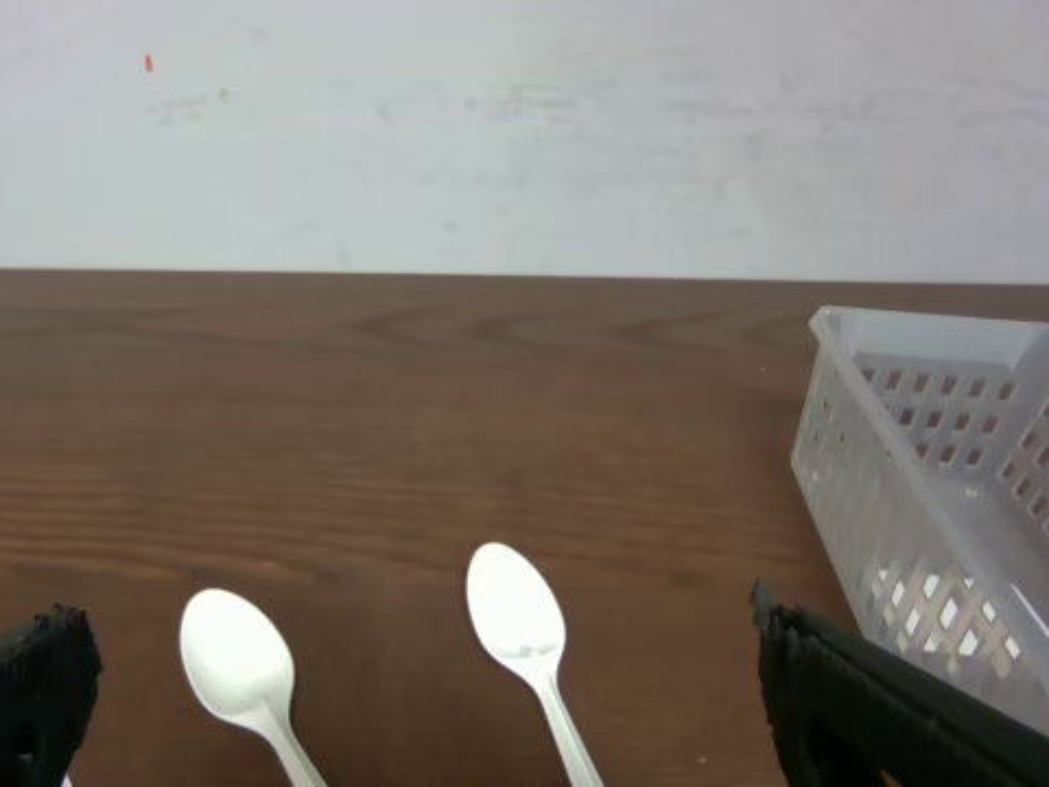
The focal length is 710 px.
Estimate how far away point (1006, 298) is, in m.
0.589
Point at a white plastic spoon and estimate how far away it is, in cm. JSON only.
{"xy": [237, 663], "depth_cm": 27.4}
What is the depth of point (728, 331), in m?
0.532
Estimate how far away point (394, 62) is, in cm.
51.4
